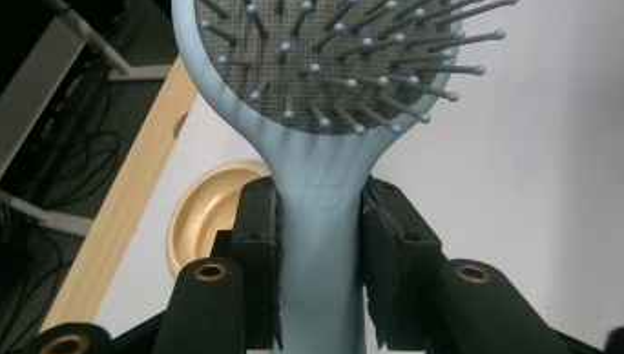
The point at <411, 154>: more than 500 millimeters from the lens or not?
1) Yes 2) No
2)
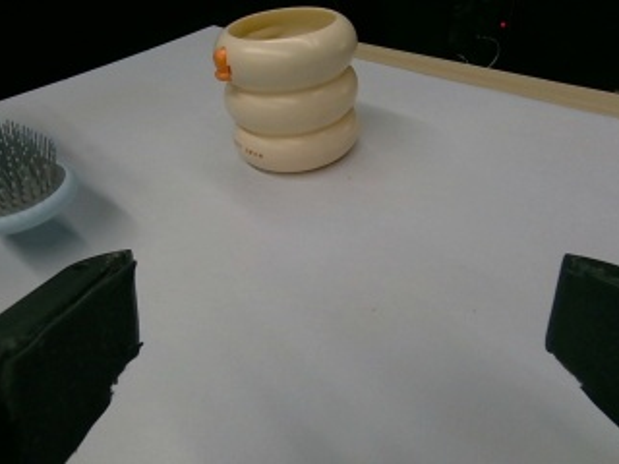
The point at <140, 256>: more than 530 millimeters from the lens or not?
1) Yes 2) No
2)
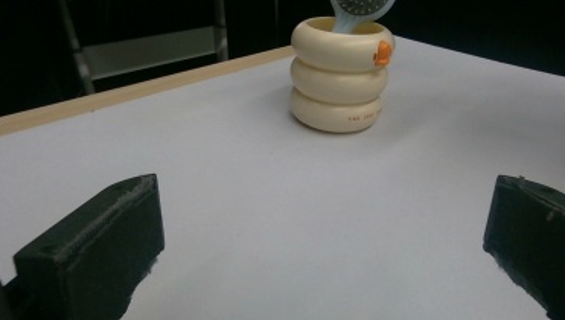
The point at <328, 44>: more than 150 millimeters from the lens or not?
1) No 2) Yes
2)
